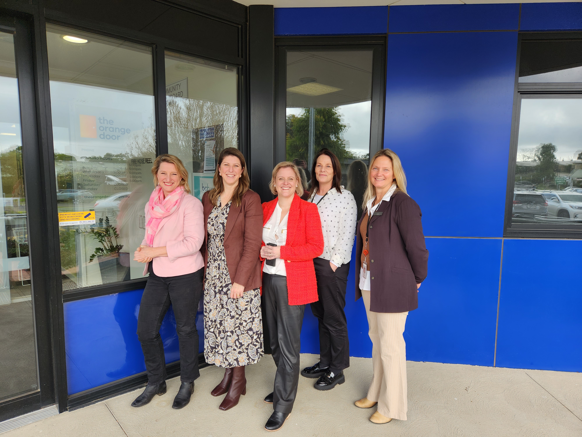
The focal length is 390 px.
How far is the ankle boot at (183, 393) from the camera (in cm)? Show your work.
Endpoints: (190, 381), (178, 409)
Real size ≈ 20.2 cm
Apparent size = √((190 - 178)² + (409 - 381)²) = 30 px
Distance from the camera = focal length × real size / apparent size = 390 × 20.2 / 30 = 262.6 cm
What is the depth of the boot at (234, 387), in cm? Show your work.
Endpoints: (244, 365), (228, 409)
Real size ≈ 31.1 cm
Apparent size = √((244 - 228)² + (409 - 365)²) = 47 px
Distance from the camera = focal length × real size / apparent size = 390 × 31.1 / 47 = 258.1 cm
